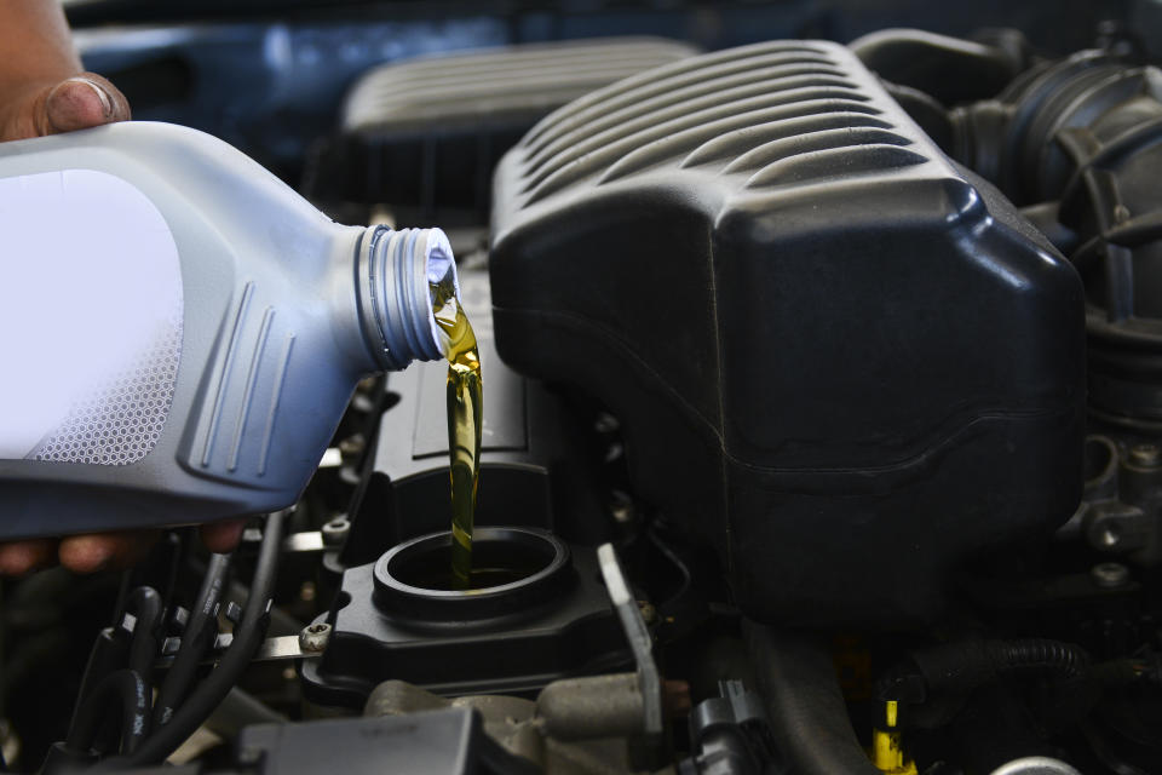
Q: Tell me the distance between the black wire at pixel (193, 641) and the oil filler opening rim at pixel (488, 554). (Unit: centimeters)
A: about 9.3cm
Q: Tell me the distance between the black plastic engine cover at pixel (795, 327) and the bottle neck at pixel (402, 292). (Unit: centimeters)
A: about 11.7cm
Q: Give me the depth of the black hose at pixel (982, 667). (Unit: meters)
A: about 0.549m
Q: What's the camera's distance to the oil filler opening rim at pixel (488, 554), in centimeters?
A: about 58.6cm
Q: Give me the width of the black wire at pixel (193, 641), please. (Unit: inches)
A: about 0.3in
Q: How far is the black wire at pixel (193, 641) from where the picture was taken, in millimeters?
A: about 566mm
